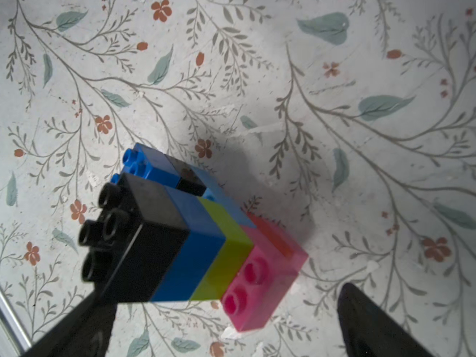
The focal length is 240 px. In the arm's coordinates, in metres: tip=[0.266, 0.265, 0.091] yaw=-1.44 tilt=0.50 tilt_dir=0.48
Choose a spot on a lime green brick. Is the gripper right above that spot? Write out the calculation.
Lime green brick: at (233, 254)
Where the gripper would land: (236, 278)
Offset right in the picture ≈ -0.001 m
Offset up in the picture ≈ 0.012 m
Picture right, in the arm's axes = (cos(yaw), sin(yaw)) = (cos(-1.44), sin(-1.44)) = (0.130, -0.991)
Picture up, in the arm's axes = (-sin(yaw), cos(yaw)) = (0.991, 0.130)
Move = offset right · picture right + offset up · picture up = -0.001 · (0.130, -0.991) + 0.012 · (0.991, 0.130) = (0.012, 0.003) m
New position = tip + move = (0.266, 0.265) + (0.012, 0.003) = (0.278, 0.268) m
Distance to move = √(0.012² + 0.003²) = 0.012 m
Lined up (within 0.02 m)? 0.012 < 0.02, so yes
